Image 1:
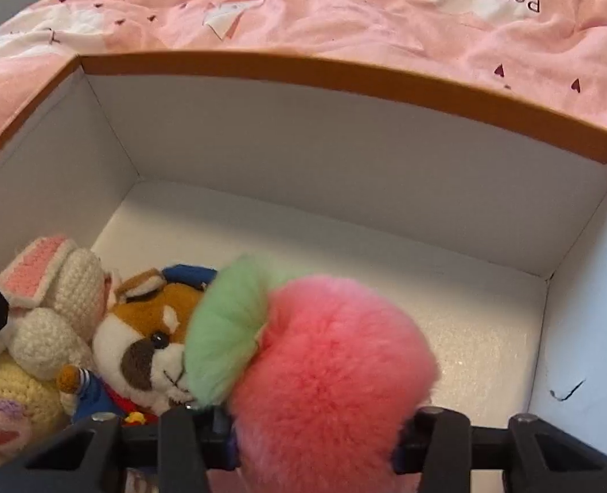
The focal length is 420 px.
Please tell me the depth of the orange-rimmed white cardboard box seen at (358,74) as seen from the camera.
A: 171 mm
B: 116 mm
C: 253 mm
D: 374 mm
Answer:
A
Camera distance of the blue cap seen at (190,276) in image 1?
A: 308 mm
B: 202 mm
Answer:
B
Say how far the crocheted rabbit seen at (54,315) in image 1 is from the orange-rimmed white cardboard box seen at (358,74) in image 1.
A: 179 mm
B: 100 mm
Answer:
A
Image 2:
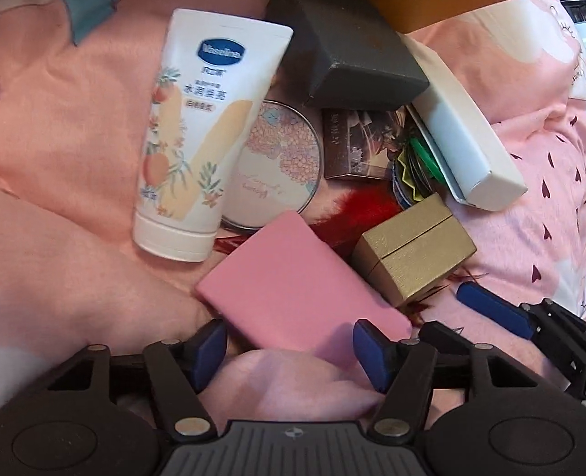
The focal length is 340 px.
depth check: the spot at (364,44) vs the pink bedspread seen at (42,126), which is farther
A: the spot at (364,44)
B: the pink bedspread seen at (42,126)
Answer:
A
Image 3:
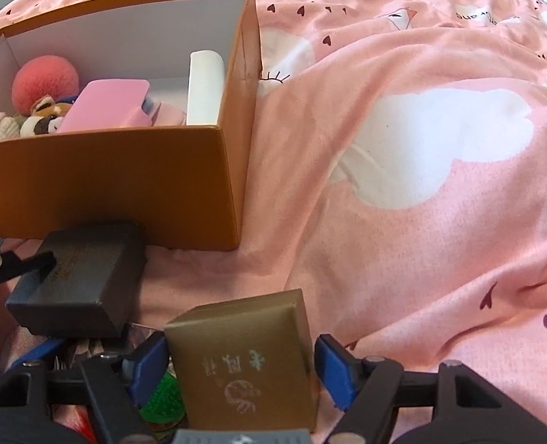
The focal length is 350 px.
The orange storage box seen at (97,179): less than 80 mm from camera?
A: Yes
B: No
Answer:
B
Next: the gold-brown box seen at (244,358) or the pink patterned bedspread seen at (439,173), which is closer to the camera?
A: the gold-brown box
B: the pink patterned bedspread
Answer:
A
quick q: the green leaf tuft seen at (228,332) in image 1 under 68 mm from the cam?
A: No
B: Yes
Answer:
A
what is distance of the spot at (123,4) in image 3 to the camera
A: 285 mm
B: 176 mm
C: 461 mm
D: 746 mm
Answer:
A
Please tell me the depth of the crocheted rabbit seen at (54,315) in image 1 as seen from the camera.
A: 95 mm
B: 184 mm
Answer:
B
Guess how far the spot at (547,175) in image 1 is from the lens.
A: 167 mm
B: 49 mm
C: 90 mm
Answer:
A
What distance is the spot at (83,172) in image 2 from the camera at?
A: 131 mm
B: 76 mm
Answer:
A
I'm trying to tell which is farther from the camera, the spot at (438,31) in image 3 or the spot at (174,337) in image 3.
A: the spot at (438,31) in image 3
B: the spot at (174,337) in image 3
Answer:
A
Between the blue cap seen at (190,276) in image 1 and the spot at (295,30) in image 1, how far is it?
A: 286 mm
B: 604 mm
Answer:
A
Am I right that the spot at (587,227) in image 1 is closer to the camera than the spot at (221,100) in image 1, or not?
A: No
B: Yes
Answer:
B
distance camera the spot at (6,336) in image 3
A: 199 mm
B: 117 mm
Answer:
A
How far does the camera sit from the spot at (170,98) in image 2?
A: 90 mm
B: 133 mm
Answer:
B
